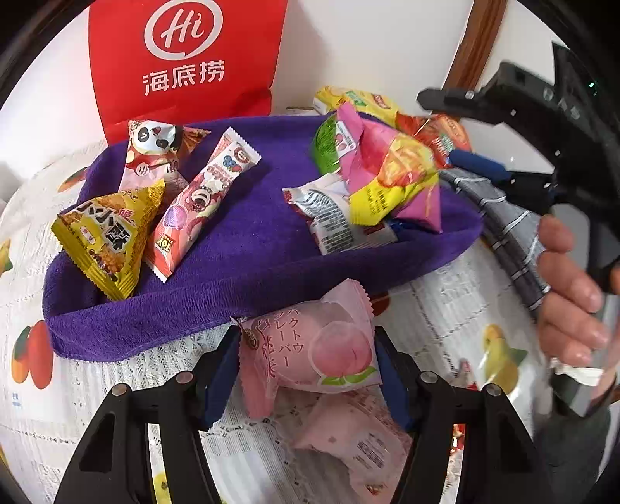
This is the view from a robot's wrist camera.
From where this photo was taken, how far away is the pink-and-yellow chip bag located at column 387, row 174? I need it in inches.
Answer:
The distance from the camera to the pink-and-yellow chip bag located at column 387, row 174 is 5.5 in.
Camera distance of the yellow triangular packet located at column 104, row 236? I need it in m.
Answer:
The range from the camera to the yellow triangular packet located at column 104, row 236 is 0.096 m.
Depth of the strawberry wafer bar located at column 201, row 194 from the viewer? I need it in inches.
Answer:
Looking through the camera, the strawberry wafer bar located at column 201, row 194 is about 5.7 in away.
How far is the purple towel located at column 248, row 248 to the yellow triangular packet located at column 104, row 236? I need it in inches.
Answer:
A straight line from the purple towel located at column 248, row 248 to the yellow triangular packet located at column 104, row 236 would be 3.7 in long.
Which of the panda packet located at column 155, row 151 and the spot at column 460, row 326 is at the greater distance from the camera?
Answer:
From the camera's viewpoint, the farther of the panda packet located at column 155, row 151 and the spot at column 460, row 326 is the spot at column 460, row 326.
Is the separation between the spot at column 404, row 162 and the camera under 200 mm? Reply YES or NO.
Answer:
YES
